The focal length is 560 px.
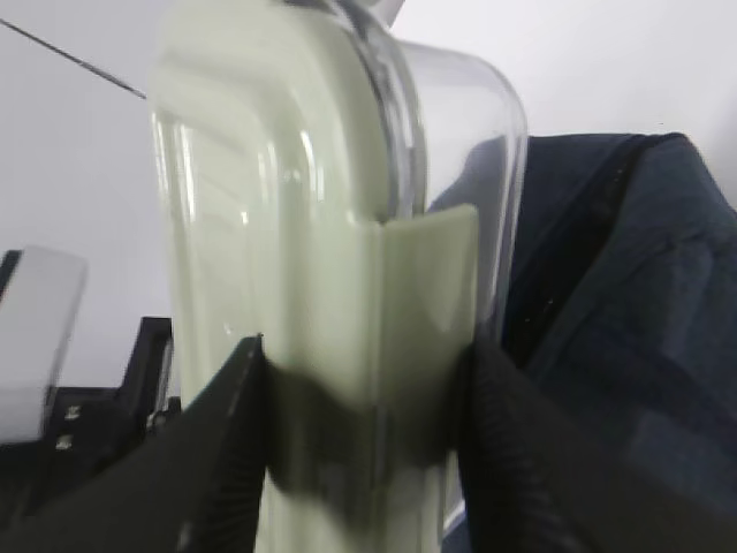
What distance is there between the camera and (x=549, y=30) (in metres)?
0.544

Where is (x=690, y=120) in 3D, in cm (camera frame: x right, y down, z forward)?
(21.9, -9.3, 39.2)

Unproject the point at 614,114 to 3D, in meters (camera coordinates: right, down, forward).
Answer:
(0.190, -0.110, 0.445)

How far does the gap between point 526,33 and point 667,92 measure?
19.5 centimetres

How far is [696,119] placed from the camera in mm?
389

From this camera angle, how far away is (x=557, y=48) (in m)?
0.526

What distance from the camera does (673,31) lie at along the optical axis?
43.2cm

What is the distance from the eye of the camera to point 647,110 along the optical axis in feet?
1.387

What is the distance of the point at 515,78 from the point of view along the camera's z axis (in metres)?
0.556

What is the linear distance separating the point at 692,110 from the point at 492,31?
28.0 cm

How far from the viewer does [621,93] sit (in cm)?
44.8

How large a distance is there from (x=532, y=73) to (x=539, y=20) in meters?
0.064

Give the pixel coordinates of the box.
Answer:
(335, 243)

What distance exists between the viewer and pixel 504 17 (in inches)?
23.92

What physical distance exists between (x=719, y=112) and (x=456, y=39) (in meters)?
0.357
